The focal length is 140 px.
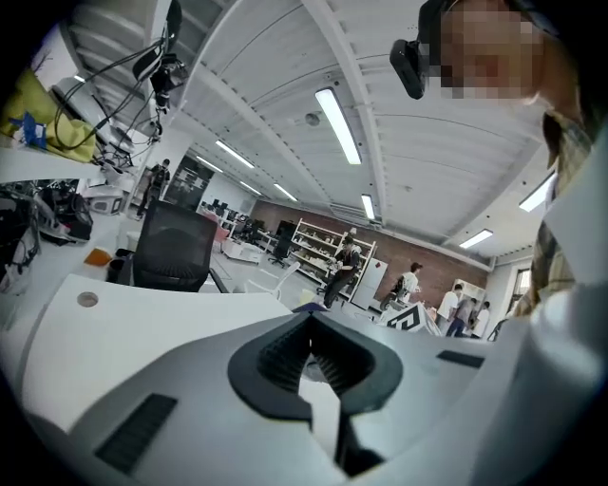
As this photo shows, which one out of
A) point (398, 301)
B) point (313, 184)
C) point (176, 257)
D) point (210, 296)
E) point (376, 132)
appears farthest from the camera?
point (313, 184)

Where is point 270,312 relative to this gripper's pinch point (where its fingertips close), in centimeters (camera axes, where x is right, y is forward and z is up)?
(-16.0, 44.6, -24.7)

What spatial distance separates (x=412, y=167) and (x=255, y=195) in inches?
197.85

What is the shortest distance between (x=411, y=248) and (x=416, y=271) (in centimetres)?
158.2

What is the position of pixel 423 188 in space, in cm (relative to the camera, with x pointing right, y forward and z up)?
(215.2, 212.9, 98.2)

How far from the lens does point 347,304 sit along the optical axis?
358.5 cm

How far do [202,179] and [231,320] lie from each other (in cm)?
584.0

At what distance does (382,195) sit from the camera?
2793 mm

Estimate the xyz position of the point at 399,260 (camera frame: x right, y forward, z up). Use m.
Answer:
(2.854, 3.944, -0.591)

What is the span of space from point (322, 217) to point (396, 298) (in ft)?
11.81

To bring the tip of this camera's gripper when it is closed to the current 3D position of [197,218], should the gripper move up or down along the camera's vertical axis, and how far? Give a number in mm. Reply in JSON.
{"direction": "up", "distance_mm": 208}

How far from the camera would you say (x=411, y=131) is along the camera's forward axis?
4.239 ft

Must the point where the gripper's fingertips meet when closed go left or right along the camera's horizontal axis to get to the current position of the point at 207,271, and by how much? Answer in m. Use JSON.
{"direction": "left", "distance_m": 0.697}

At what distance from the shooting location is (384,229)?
425.7cm

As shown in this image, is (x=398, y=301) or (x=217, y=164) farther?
(x=217, y=164)

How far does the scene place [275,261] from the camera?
4999mm

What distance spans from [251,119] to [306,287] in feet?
13.08

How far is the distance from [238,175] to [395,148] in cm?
489.5

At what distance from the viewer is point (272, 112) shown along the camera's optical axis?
6.321ft

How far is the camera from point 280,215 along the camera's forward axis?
5148 mm

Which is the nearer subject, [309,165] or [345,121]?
[345,121]

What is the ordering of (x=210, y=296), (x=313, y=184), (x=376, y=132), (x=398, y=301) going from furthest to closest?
(x=313, y=184) → (x=398, y=301) → (x=376, y=132) → (x=210, y=296)

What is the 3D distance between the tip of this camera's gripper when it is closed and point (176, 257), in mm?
1011

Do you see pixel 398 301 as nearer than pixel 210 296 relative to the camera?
No

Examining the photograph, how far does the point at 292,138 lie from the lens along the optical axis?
2.48 meters

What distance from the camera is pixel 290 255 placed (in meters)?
5.27

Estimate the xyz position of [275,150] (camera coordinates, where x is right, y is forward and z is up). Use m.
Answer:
(-0.731, 3.053, 2.181)
